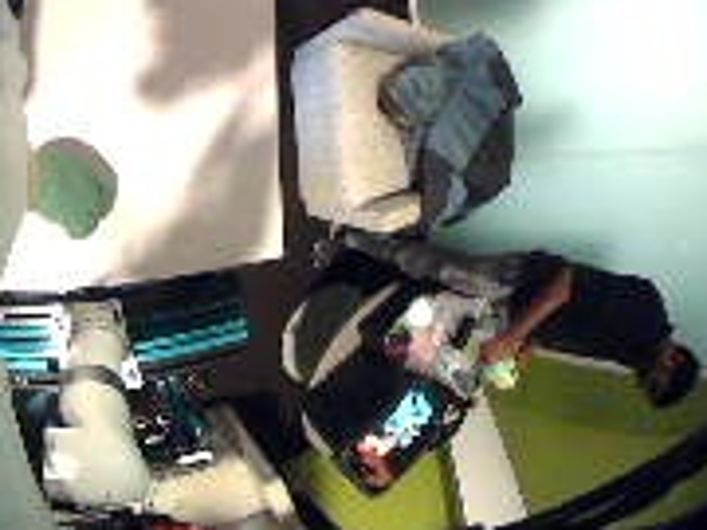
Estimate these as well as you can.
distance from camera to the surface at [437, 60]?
1076 mm
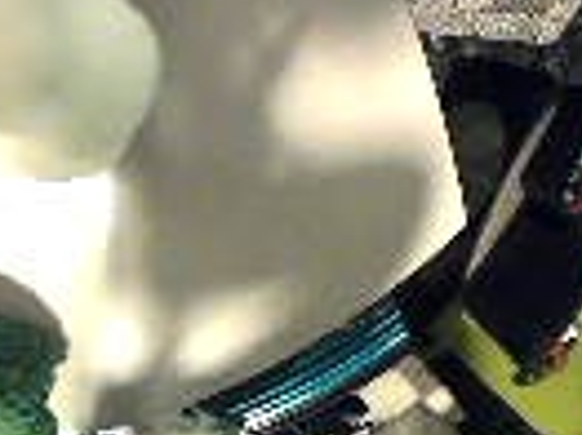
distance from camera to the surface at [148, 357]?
237 mm
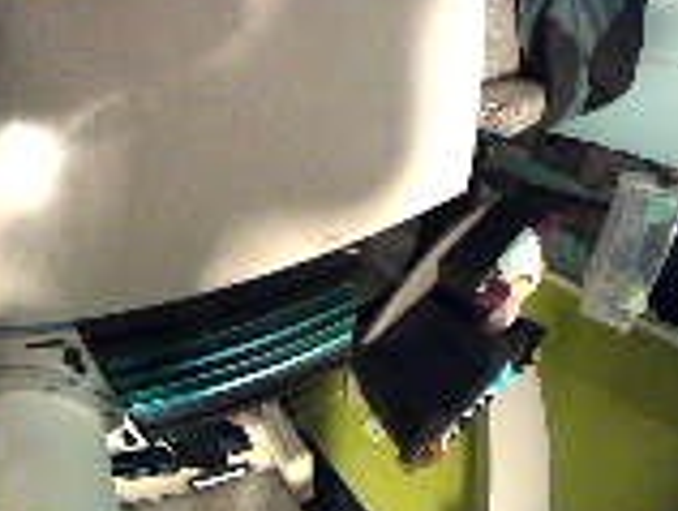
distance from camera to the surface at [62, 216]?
106 mm
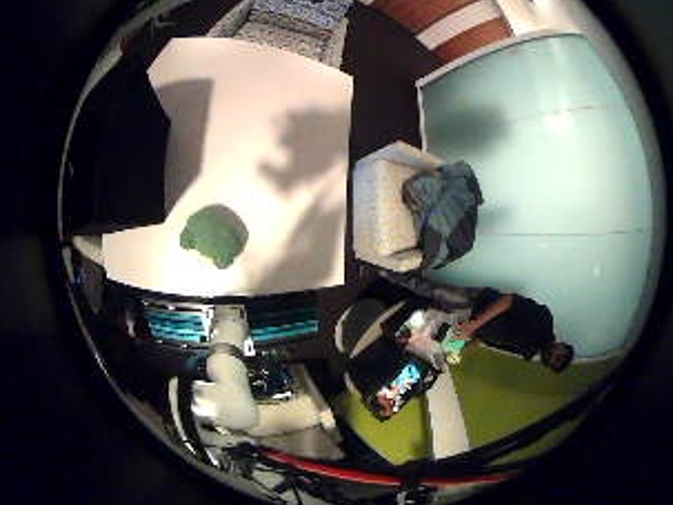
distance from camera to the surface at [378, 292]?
1704 mm
